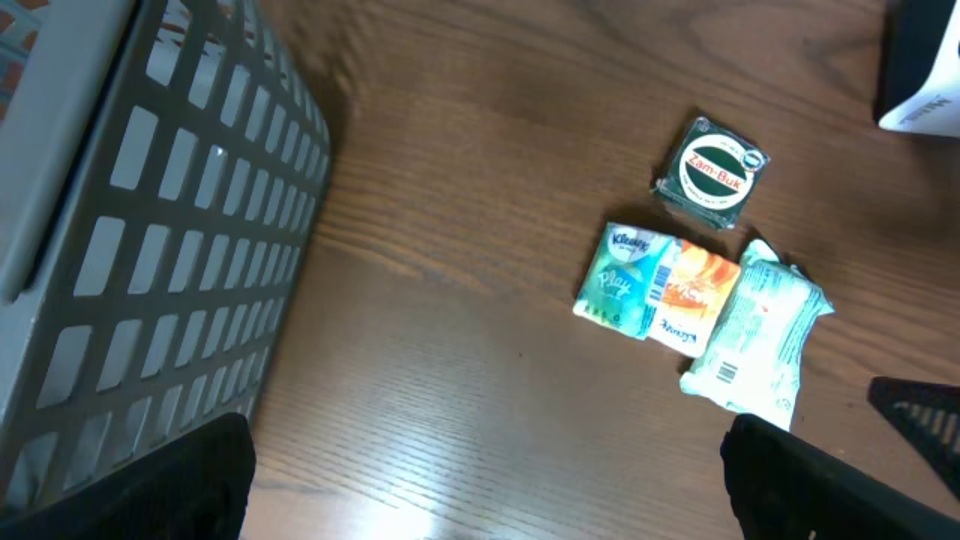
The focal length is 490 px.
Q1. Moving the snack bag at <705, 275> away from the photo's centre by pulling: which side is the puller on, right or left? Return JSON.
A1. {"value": "right"}

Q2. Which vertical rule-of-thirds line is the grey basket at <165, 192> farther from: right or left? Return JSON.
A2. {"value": "right"}

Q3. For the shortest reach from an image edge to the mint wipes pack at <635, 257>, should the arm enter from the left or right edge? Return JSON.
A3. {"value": "right"}

